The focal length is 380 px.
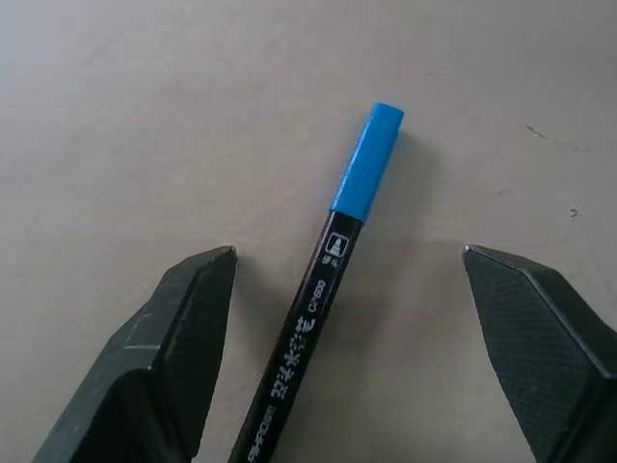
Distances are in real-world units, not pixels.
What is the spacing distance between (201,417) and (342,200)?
0.189 ft

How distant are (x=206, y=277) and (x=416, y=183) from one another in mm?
64

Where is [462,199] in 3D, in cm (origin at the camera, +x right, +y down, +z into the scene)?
(4.3, -1.0, 10.7)

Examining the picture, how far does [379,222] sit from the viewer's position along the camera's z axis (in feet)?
0.344

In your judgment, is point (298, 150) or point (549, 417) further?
point (298, 150)

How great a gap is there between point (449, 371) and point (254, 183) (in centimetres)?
7.1

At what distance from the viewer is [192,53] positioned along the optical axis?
11.4 centimetres

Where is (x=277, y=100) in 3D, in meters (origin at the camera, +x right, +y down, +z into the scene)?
(-0.009, -0.039, 0.111)

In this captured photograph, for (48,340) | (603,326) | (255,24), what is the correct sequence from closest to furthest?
(603,326) < (48,340) < (255,24)

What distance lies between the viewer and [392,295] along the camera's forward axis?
0.101m

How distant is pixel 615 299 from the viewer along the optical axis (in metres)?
0.101

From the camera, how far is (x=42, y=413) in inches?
3.53

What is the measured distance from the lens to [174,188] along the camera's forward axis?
104 millimetres

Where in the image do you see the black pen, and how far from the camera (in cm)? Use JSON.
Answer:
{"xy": [318, 319], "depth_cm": 9.1}

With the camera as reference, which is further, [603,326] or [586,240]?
[586,240]

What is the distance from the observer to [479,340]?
9.8cm

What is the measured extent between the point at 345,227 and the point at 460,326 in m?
0.040

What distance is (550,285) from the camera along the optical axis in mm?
71
